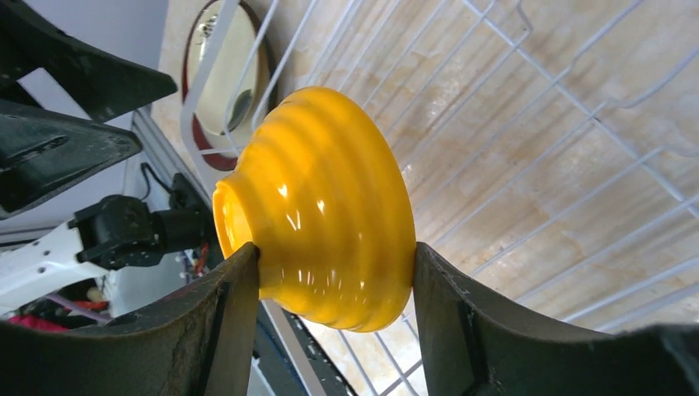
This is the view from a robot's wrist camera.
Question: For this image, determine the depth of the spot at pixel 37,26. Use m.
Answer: 0.238m

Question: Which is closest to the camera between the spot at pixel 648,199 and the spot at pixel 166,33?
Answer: The spot at pixel 648,199

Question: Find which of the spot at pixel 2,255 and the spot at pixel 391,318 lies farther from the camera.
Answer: The spot at pixel 2,255

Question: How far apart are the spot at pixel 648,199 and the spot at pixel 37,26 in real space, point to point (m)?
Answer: 0.397m

